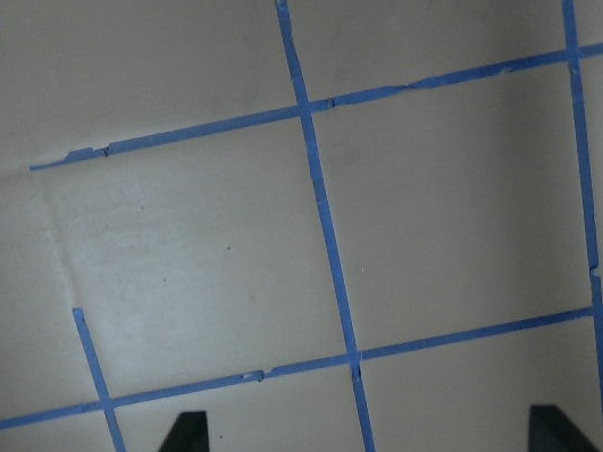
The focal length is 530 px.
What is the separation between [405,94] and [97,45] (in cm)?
27.0

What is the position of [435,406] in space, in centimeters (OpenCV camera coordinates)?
(13.3, 17.9, 51.8)

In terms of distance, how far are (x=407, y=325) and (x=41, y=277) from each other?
348 millimetres

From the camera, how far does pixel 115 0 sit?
0.455 meters

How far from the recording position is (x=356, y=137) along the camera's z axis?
470 mm

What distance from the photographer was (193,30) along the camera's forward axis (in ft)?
1.501

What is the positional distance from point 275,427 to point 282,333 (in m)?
0.101

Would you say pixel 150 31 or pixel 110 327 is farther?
pixel 110 327

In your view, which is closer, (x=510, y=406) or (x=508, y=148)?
(x=508, y=148)

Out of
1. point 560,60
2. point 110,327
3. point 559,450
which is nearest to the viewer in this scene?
point 559,450

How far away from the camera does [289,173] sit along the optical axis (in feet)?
1.570

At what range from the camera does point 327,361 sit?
1.682ft

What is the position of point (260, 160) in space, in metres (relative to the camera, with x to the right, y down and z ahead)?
(-0.037, -0.059, 0.477)

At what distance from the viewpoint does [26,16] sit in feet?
1.509

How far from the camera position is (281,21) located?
454mm

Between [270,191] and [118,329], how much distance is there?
19.9 cm

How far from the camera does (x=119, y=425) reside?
0.533 meters

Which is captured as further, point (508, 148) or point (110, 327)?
point (110, 327)

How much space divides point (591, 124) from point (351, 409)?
1.145ft

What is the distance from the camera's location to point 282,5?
1.479ft

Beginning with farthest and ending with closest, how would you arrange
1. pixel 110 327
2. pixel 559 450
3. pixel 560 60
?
pixel 110 327, pixel 560 60, pixel 559 450

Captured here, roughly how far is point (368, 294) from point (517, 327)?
0.148 meters

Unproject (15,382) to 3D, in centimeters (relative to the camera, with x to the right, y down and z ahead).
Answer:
(-28.0, 15.3, 52.7)
